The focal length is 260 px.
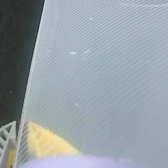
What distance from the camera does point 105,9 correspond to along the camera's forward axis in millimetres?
215

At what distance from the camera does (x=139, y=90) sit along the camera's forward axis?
0.710ft

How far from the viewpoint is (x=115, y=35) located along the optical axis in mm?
216

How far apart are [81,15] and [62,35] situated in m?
0.02

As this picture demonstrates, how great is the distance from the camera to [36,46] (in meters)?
0.22

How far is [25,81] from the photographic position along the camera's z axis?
23.0 centimetres

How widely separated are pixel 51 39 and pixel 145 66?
3.07 inches

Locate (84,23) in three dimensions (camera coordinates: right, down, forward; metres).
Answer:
(0.001, -0.048, 0.214)

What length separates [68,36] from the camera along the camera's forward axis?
0.21 meters

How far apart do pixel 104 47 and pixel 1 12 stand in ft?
0.30

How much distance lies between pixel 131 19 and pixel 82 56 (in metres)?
0.05

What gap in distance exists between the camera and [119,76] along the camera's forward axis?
216mm

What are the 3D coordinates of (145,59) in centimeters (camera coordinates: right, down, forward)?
(4.8, -1.9, 21.9)

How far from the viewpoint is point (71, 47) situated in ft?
0.70

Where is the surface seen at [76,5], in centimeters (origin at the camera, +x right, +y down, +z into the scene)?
(-0.6, -6.3, 21.3)

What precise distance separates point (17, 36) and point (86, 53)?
0.06m

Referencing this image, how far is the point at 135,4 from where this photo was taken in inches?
8.56

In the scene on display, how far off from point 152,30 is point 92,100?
73 millimetres
